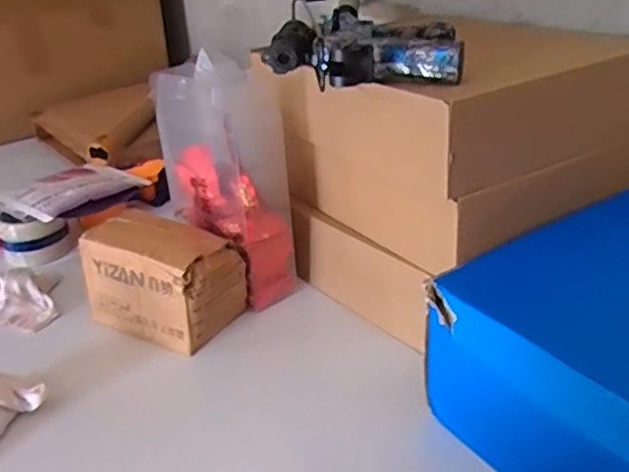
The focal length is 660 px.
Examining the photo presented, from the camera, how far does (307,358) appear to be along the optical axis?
2.049ft

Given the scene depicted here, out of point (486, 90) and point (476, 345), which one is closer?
point (476, 345)

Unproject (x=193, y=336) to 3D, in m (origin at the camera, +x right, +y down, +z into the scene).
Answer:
(-0.116, 0.096, 0.630)

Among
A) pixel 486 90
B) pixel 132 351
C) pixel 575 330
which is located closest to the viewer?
pixel 575 330

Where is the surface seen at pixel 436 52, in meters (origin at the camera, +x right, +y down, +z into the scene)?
(0.095, -0.145, 0.526)

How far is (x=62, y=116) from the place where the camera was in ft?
3.986

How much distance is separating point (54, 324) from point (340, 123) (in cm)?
37.9

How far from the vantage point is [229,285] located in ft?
2.135

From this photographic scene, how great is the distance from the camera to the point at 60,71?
4.491 ft

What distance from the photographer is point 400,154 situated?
0.558 meters

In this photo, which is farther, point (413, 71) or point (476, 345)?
point (413, 71)

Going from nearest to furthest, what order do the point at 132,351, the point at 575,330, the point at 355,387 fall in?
the point at 575,330 < the point at 355,387 < the point at 132,351

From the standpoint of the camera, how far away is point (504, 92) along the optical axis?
0.531 meters

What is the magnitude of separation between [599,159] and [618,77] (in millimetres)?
79

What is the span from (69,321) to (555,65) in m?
0.544

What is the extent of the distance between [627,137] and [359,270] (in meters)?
0.281

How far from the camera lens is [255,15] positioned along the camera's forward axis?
130.0cm

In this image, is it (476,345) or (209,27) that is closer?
(476,345)

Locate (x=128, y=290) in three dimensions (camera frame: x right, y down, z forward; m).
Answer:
(-0.187, 0.055, 0.654)

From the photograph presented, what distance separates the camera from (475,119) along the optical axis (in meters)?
0.518

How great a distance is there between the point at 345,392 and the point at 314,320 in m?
0.112

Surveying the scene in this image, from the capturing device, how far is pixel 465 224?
0.549 metres

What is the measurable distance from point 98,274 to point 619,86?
1.712ft
